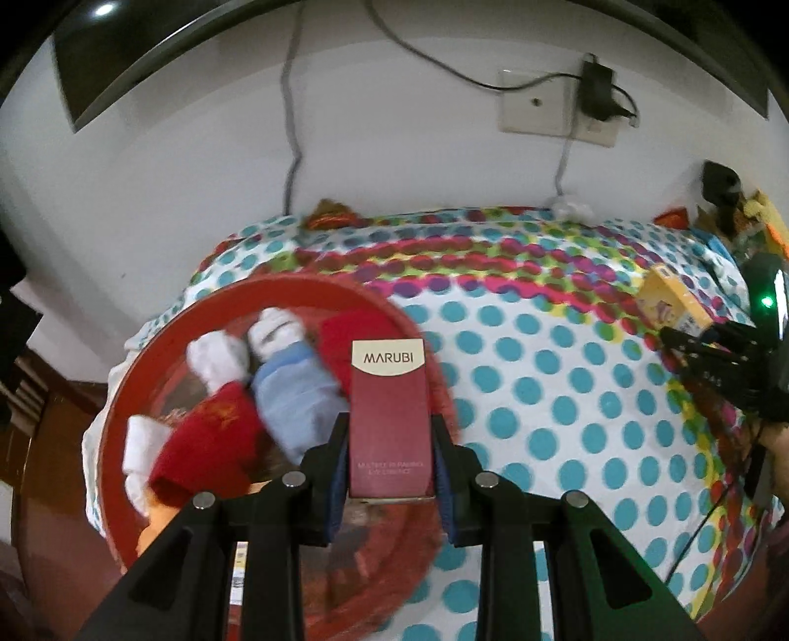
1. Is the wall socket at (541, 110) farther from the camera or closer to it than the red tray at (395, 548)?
Farther.
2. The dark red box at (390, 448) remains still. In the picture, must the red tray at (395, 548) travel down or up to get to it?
Up.
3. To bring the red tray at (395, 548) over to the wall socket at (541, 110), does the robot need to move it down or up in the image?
Up.
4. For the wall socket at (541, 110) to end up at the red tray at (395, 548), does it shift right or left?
Left.
